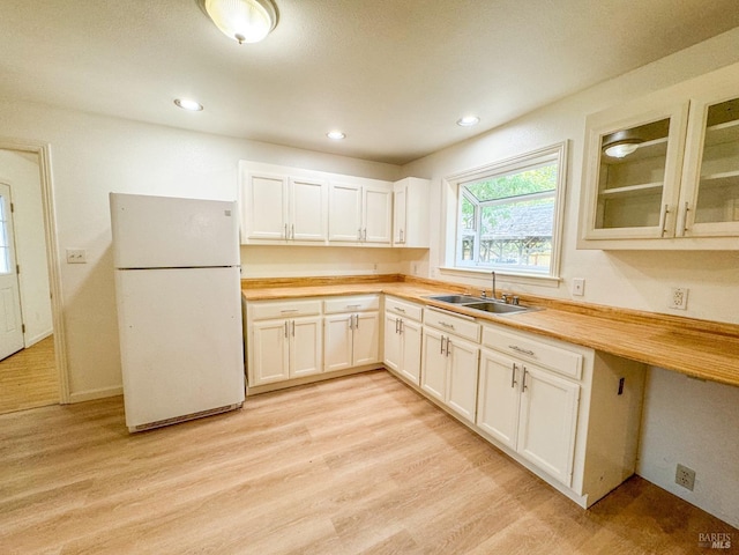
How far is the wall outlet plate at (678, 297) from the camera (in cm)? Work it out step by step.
Opposite edges: (678, 287), (678, 310)
Real size ≈ 12.4 cm
Apparent size = 310 − 287 = 23 px
Focal length ≈ 300 px
Distance = focal length × real size / apparent size = 300 × 12.4 / 23 = 161.7 cm
